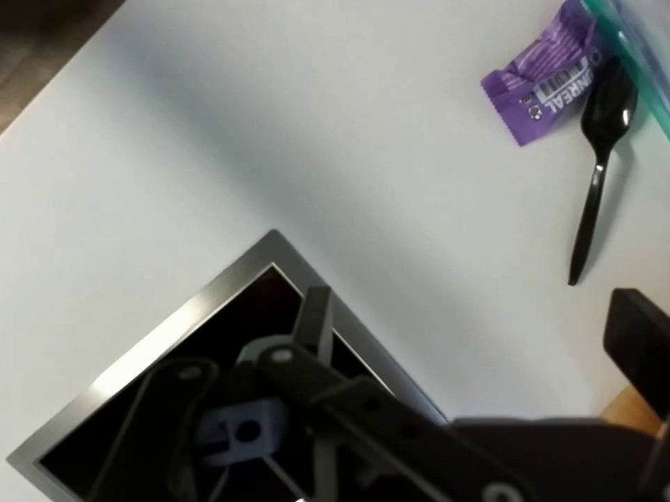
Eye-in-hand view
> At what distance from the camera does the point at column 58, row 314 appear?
376 millimetres
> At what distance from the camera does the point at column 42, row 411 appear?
407 millimetres
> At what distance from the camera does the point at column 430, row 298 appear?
343 millimetres
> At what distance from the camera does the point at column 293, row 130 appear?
316 millimetres
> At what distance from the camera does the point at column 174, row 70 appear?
313 millimetres
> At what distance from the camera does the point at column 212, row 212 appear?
339 millimetres
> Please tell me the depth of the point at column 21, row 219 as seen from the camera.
356 millimetres
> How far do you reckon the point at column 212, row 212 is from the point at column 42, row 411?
216 millimetres
